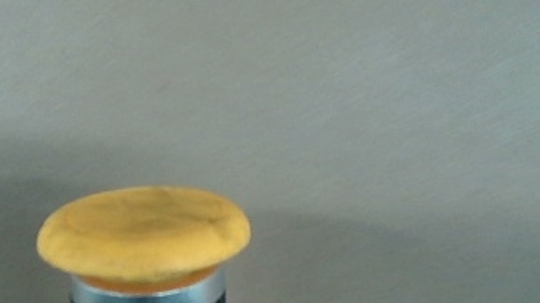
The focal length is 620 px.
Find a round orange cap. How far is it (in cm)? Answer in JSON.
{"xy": [146, 236], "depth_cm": 11.1}
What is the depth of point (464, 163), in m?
0.194
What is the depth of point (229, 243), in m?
0.114
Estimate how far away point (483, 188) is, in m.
0.194
